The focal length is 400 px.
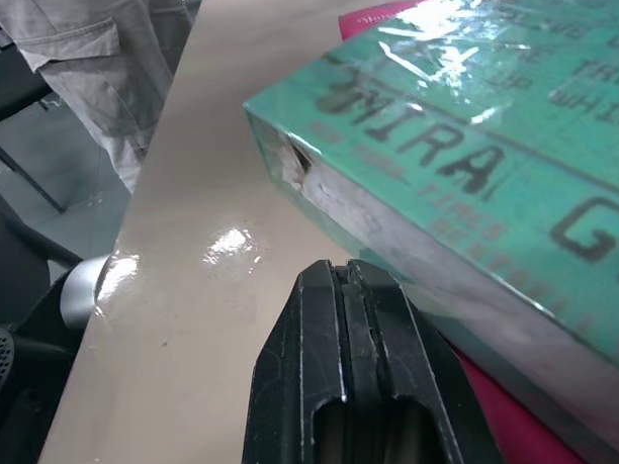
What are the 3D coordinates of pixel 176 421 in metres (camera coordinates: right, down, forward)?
(-0.037, 0.053, 0.110)

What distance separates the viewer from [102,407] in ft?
0.38

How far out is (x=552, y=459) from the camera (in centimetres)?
8.2

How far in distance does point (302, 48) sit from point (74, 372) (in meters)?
0.20

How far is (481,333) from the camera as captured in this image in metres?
0.09

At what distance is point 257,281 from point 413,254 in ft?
0.20

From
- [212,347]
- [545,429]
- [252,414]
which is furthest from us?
[212,347]

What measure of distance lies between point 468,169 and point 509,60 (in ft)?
0.16

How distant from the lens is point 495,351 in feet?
0.28

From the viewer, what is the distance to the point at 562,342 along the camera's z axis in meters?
0.07

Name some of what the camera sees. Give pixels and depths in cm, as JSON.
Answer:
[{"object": "person", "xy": [93, 49], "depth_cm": 63.2}]

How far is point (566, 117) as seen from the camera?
95 millimetres

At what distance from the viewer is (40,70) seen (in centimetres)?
64.6

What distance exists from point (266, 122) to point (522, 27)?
0.282 ft

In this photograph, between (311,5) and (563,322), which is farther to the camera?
(311,5)

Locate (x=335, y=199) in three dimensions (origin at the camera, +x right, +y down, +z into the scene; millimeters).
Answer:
(7, -9, 113)

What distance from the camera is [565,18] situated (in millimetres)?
124

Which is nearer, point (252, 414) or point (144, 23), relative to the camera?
point (252, 414)
